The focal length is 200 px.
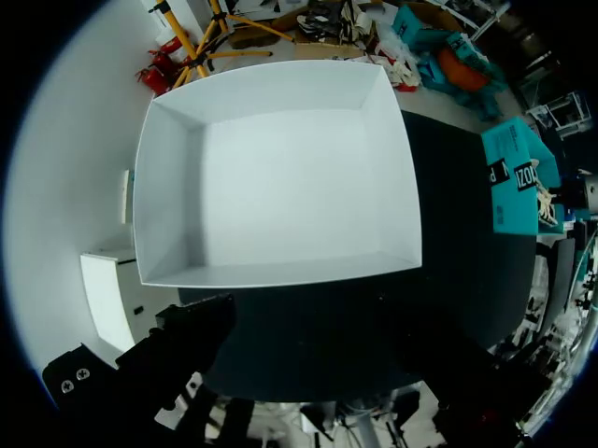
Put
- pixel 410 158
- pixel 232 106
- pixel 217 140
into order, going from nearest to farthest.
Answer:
pixel 410 158
pixel 232 106
pixel 217 140

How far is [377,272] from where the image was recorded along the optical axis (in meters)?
0.215

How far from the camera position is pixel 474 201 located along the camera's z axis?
13.90 inches

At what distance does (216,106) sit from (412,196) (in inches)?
13.86

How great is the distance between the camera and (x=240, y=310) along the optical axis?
1.129 feet

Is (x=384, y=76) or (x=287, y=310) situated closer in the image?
(x=384, y=76)

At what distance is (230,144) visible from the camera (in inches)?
13.20

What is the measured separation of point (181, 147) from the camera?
1.036ft

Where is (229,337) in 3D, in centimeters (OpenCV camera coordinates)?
(-16.3, 22.2, 34.4)

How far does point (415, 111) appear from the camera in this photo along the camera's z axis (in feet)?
3.584

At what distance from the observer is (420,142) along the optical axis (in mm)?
347

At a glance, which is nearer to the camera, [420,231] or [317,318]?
[420,231]

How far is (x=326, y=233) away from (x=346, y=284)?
3.92 inches

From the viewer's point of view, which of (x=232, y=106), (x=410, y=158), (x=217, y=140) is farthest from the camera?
(x=217, y=140)

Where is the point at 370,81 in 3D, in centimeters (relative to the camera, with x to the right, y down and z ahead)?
(10.2, -24.3, 24.1)

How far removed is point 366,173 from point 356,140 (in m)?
0.068

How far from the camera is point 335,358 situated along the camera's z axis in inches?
13.77

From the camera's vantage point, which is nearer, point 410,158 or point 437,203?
point 410,158

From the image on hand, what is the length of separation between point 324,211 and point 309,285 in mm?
134

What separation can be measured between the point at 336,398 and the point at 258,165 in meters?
0.557

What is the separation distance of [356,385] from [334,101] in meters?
0.615

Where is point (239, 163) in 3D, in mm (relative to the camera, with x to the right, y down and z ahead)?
(-126, -125, 337)

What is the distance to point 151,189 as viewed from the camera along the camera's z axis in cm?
23.3
